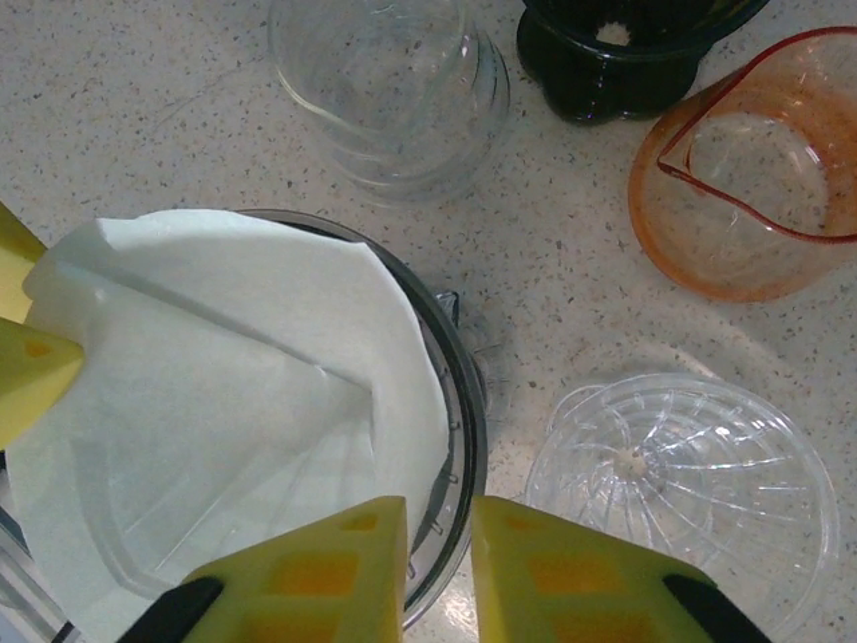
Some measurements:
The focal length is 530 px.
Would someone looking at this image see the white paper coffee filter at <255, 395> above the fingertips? Yes.
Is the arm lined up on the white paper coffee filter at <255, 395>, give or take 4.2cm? no
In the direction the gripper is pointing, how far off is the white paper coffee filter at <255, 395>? Approx. 0.057m.
